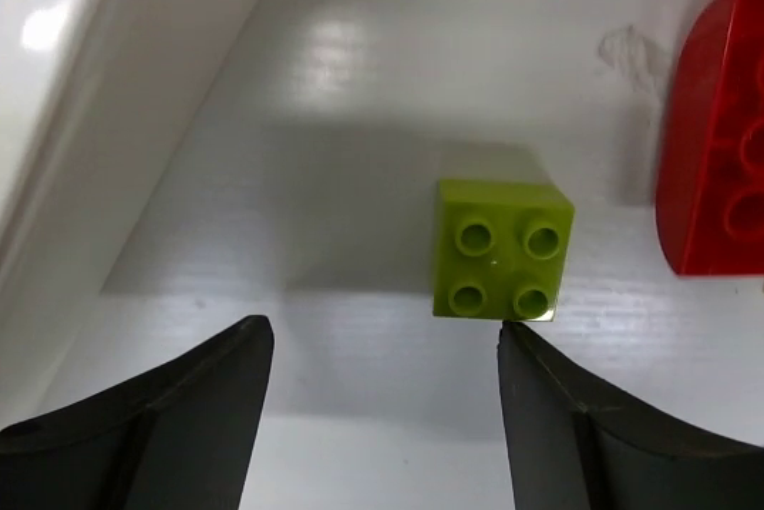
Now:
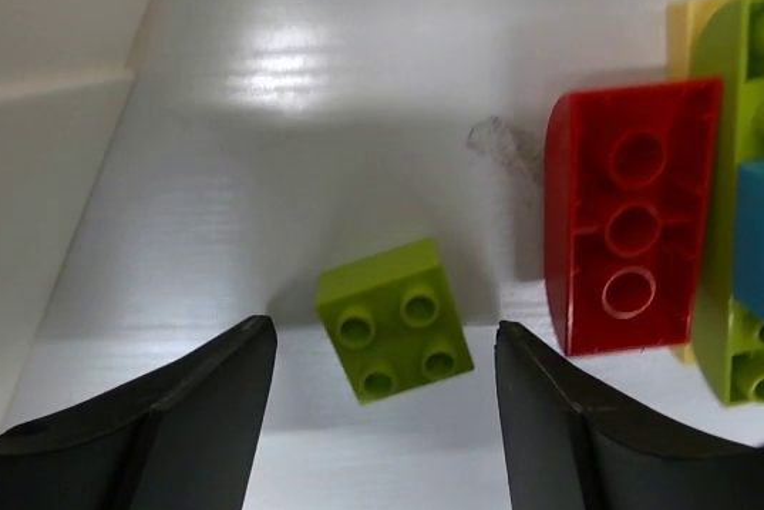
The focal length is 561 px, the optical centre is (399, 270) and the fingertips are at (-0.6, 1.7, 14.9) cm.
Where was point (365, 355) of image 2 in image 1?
[470, 267]
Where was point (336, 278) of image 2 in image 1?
[461, 187]
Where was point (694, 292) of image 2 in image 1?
out of view
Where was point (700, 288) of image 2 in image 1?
out of view
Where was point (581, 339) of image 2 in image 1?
[696, 259]
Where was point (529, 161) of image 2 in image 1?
[656, 76]
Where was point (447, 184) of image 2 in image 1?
[569, 94]
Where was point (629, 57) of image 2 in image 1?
out of view
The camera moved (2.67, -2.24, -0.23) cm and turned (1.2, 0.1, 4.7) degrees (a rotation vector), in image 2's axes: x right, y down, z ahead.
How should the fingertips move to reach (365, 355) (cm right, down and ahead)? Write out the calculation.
Match in image 1: (470, 267)
Lens distortion: small
With the camera's turn undone = (470, 267) rotated by (-1.2, -0.1, -4.7) degrees = (469, 273)
Parallax in x = 469 - 365 = 104 px
Pixels from centre = 469 - 399 = 70 px
Depth = (focal length * move right - pixels from centre * move ahead) / parallax = (561 * 2.67 - 70 * (-0.23)) / 104 = (1497.87 - (-16.1)) / 104 = 1513.97 / 104 = 14.6 cm
Right of the camera = (x - centre x) * depth / focal length = (365 - 399) * 14.6 / 561 = -0.9 cm
Down from the camera = (y - centre y) * depth / focal length = (355 - 270) * 14.6 / 561 = 2.2 cm
Offset = (right, down, depth) - fingertips = (-0.9, 2.2, 14.6) - (-0.6, 1.7, 14.9) = (-0.3, 0.5, -0.3) cm
Between the fingers? yes
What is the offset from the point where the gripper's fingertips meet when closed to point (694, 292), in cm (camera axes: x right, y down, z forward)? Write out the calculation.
Match in image 1: out of view, so can't triangulate
Depth ≈ 13.0 cm
Right of the camera = (x - centre x) * depth / focal length = (694 - 399) * 13.0 / 561 = 6.8 cm
Down from the camera = (y - centre y) * depth / focal length = (292 - 270) * 13.0 / 561 = 0.5 cm
Offset = (right, down, depth) - fingertips = (6.8, 0.5, 13.0) - (-0.6, 1.7, 14.9) = (7.4, -1.2, -1.9) cm
Between the fingers? no
